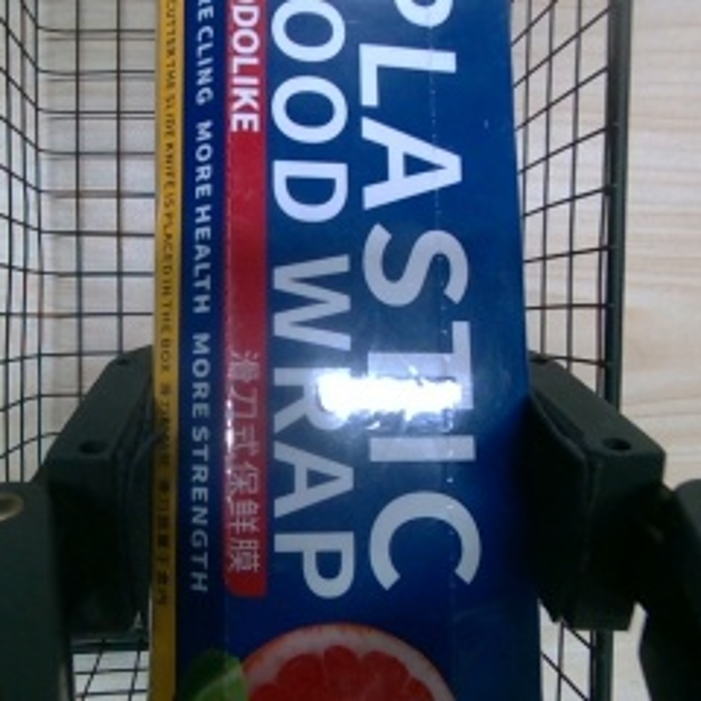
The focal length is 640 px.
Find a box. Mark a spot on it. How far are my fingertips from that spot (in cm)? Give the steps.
Where the fingertips would meet: at (320, 392), depth ≈ 11.4 cm
Box: at (346, 591), depth ≈ 7.5 cm
Forward = object depth − fingertip depth = 7.5 − 11.4 = -3.9 cm
Right of the fingertips ≈ 0.0 cm
Down from the fingertips ≈ 2.1 cm
Total distance = √(forward² + right² + down²) = √((-3.9)² + 0.0² + 2.1²) = 4.4 cm
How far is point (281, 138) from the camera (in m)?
0.084
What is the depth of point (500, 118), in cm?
8.8
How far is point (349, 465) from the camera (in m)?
0.078
